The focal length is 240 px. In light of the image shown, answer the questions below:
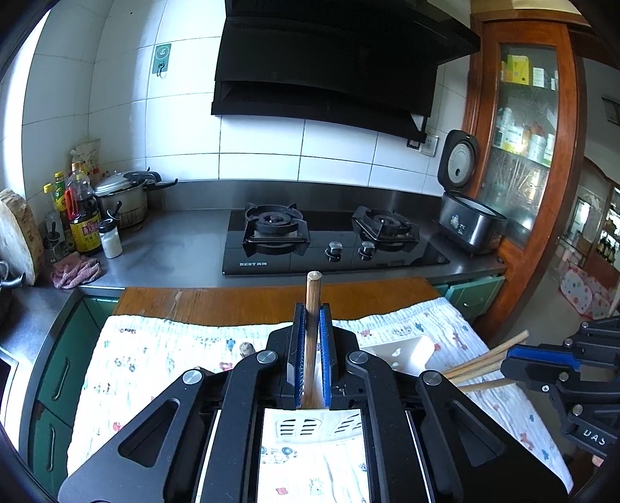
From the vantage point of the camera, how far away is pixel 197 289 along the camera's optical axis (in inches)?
18.83

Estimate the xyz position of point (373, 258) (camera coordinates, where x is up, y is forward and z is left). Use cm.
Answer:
(-2.4, 71.7, -18.5)

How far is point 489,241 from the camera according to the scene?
79.9cm

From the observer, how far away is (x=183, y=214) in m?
0.831

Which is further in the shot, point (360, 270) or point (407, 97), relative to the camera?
point (407, 97)

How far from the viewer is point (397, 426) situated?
47 millimetres

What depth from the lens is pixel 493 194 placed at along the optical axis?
93.6 cm

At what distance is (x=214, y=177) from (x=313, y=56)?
602mm

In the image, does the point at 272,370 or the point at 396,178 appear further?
the point at 396,178

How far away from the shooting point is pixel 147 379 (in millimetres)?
264

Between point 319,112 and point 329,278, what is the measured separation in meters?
0.612

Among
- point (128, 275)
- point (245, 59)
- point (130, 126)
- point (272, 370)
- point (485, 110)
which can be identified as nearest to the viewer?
point (272, 370)

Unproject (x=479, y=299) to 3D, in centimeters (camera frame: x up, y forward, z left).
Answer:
(-20.0, 78.8, -68.1)

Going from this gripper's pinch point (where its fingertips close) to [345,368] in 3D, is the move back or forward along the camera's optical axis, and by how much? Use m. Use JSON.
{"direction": "back", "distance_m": 0.054}

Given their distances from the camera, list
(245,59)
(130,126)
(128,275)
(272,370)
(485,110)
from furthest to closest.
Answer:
(485,110) > (130,126) > (245,59) > (128,275) > (272,370)

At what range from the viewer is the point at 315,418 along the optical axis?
17.8 centimetres

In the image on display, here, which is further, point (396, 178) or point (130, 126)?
point (396, 178)

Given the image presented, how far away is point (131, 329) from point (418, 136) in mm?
1193

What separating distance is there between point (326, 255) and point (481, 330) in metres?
0.914

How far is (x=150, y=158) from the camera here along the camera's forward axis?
2.457 ft

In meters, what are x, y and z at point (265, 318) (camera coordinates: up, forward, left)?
(-0.130, 0.435, 0.090)

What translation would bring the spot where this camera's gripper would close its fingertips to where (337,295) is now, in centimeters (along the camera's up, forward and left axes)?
(-6.7, 39.6, -5.5)

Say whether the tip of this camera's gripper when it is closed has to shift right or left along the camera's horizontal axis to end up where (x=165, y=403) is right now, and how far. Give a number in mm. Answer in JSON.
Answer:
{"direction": "left", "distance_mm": 44}

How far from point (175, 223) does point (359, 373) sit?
871 millimetres

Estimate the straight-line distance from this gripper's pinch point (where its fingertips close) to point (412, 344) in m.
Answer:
0.182

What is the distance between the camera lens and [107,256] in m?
0.514

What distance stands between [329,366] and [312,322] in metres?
0.043
